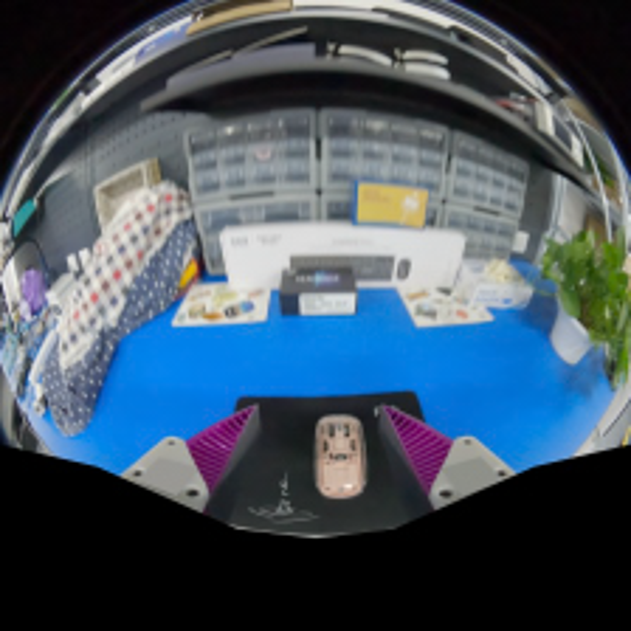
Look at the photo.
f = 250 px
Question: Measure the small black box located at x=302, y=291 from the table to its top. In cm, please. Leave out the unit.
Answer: 5.5

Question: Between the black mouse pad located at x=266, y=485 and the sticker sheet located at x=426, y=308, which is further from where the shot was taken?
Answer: sticker sheet

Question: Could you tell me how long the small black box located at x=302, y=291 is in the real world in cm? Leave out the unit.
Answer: 14.2

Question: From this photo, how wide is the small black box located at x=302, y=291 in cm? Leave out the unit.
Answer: 8.6

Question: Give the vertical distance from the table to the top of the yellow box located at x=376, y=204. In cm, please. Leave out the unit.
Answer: 22.6

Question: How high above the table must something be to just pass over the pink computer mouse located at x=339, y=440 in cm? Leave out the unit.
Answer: 2.4

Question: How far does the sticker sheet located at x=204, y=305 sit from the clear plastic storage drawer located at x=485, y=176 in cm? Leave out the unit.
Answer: 74.6

